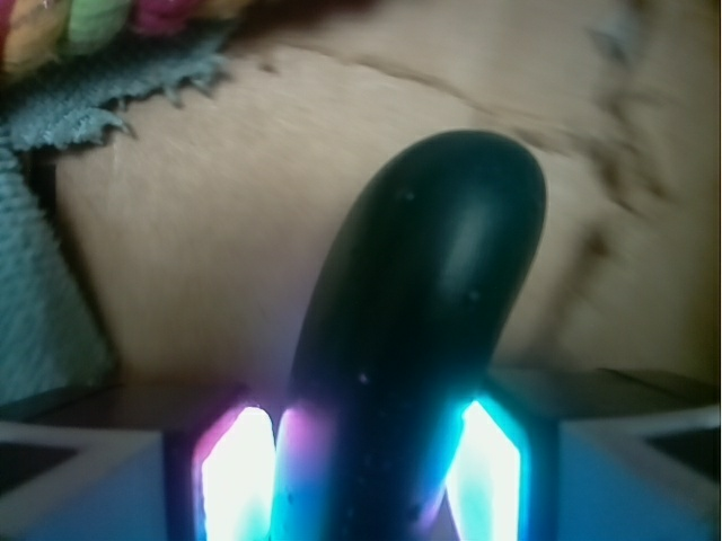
estimated depth of the spot at (551, 81) ... 68 millimeters
depth of the spot at (618, 107) ... 69 millimeters
Distance (the spot at (283, 230), the spot at (551, 81)) ... 59 millimeters
